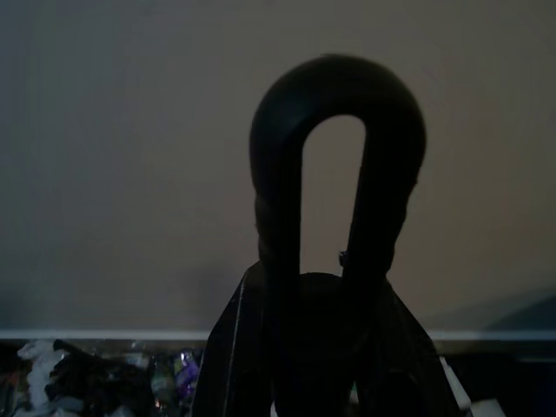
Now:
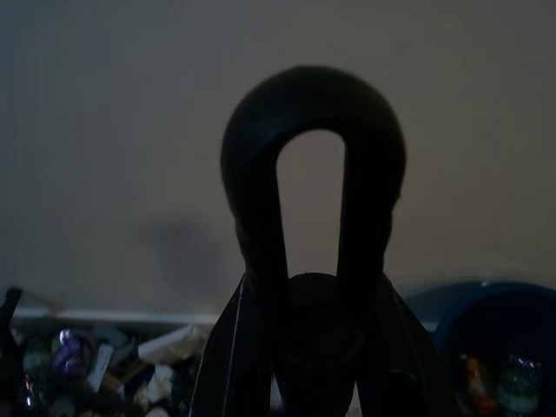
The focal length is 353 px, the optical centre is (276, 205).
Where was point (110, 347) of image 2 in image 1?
hidden
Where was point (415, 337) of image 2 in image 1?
on the gripper
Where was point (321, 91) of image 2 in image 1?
on the gripper
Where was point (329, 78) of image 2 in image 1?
on the gripper
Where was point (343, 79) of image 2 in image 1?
on the gripper
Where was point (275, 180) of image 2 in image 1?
on the gripper
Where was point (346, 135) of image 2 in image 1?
on the gripper
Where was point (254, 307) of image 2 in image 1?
on the gripper
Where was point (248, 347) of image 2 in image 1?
on the gripper
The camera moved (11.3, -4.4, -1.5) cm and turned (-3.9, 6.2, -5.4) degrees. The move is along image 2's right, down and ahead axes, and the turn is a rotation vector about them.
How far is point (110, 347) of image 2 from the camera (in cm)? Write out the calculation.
In image 1: hidden, so can't triangulate
Depth by eye ≈ 64.1 cm
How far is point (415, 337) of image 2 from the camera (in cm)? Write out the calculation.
In image 1: it moves with the camera, so can't triangulate
Depth by eye ≈ 7.0 cm
